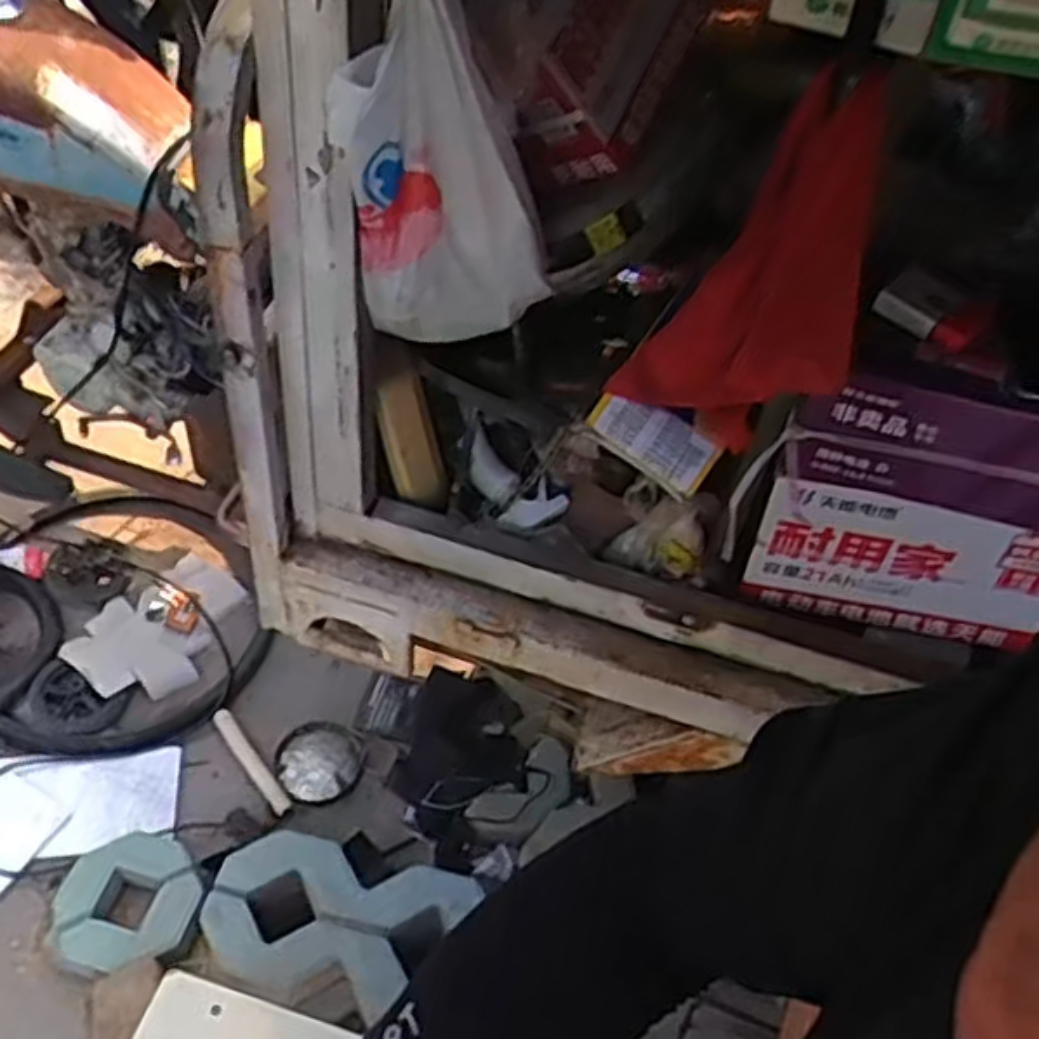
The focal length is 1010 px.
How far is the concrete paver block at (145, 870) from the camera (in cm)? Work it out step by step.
Edges: (50, 905), (200, 904)
Real size: about 23.1 cm
Size in the image = sqrt((200 - 50)^2 + (905 - 904)^2) = 150 px
Depth = focal length * real size / size in the image = 1010 * 23.1 / 150 = 155.5 cm
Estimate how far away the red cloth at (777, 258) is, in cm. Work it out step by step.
Edges: (882, 70), (656, 407)
Real size: about 36.5 cm
Size in the image = sqrt((882 - 656)^2 + (407 - 70)^2) = 406 px
Depth = focal length * real size / size in the image = 1010 * 36.5 / 406 = 90.8 cm
